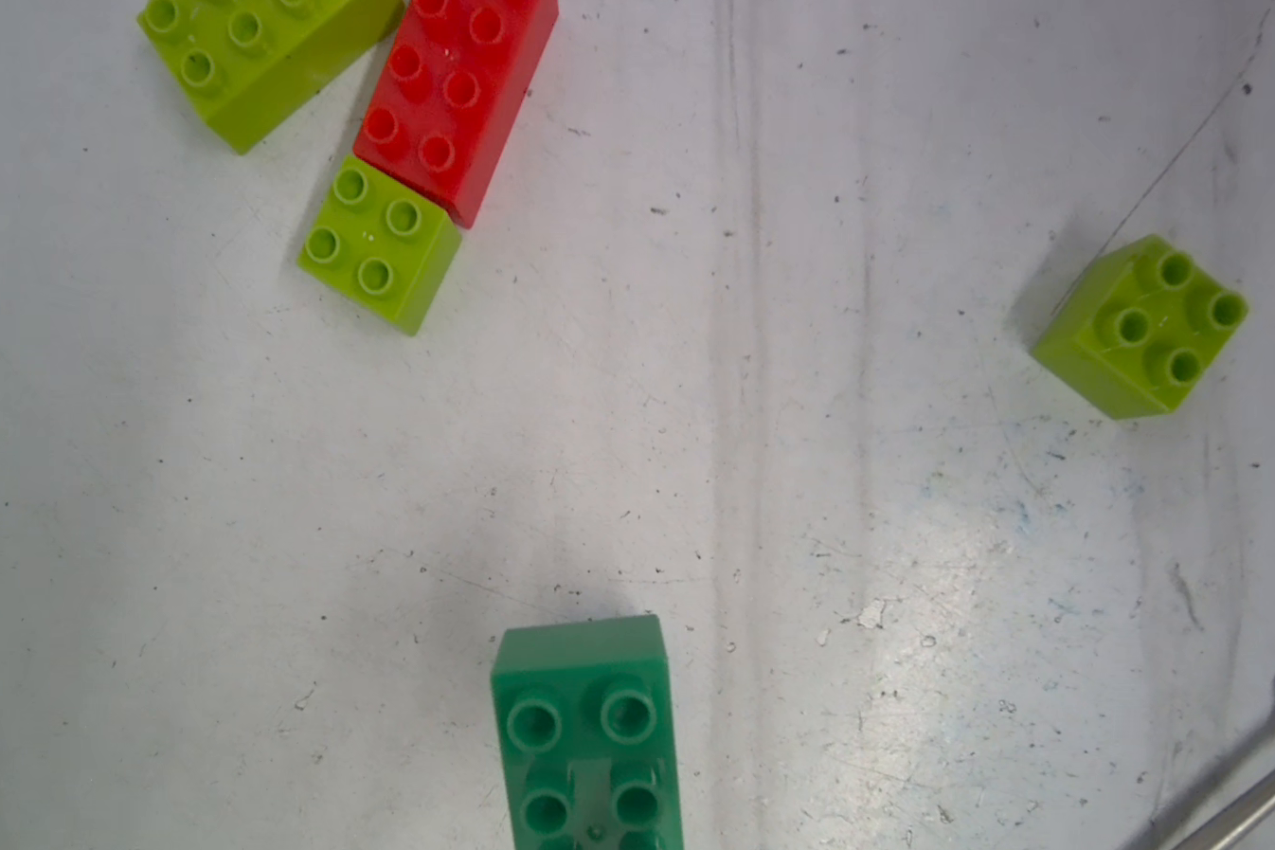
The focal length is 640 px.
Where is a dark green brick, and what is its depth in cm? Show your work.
Position in the image: (597, 807)
Opposite edges: (509, 817), (677, 800)
Size in pixels = sqrt((677 - 509)**2 + (817 - 800)**2) = 169 px
Real size ~ 3.1 cm
Depth = focal length * real size / size in pixels = 640 * 3.1 / 169 = 11.7 cm
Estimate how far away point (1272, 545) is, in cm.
18.0
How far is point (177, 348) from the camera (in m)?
0.184
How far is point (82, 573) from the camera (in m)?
0.190
